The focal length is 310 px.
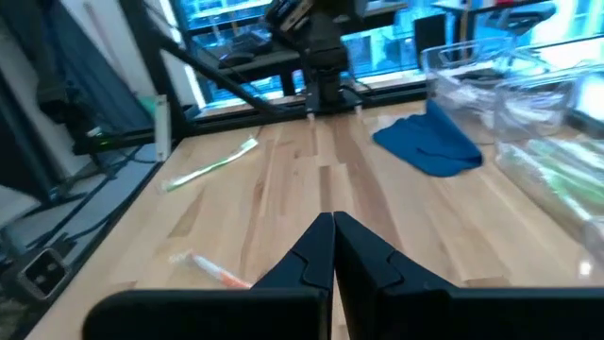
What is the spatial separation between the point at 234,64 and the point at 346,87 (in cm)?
48.4

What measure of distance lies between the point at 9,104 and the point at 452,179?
2.96 metres

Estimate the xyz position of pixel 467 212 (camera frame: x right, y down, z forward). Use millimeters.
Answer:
(189, 51, 362)

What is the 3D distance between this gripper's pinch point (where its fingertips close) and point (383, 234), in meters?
0.26

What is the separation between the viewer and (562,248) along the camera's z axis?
299 mm

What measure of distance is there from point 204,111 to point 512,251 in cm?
75.9

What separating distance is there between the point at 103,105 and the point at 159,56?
2.56 m

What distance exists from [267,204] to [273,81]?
29.09 inches

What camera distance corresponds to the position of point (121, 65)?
3.17 meters

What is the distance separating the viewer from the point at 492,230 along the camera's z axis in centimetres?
33.2

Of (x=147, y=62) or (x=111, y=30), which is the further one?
(x=111, y=30)

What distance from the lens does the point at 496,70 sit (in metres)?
0.69

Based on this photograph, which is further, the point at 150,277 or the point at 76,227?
the point at 76,227

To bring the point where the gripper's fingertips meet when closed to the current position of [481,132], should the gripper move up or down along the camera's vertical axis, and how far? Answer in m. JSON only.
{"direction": "up", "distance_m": 0.081}

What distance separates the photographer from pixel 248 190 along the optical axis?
1.585 ft

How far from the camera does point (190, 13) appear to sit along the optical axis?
3.30 m

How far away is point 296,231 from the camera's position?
0.38 m

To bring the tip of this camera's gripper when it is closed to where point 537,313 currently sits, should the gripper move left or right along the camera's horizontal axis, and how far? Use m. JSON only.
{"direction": "right", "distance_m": 0.016}

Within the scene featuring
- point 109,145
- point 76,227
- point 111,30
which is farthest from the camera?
point 111,30

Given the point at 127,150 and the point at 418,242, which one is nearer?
the point at 418,242

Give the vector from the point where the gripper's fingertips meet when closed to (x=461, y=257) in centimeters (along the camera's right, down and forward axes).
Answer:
(14.6, 7.0, 20.1)

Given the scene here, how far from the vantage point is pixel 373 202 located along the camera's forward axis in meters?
0.41

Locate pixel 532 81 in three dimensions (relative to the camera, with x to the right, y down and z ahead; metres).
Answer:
(0.305, -0.120, 0.414)

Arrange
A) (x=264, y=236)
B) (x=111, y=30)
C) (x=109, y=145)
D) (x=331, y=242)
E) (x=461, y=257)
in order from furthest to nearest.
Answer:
1. (x=111, y=30)
2. (x=109, y=145)
3. (x=264, y=236)
4. (x=461, y=257)
5. (x=331, y=242)

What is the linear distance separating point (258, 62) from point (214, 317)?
1.08m

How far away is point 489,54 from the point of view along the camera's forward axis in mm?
727

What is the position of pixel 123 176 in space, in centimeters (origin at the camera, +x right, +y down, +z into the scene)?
(-36.6, 1.2, 60.2)
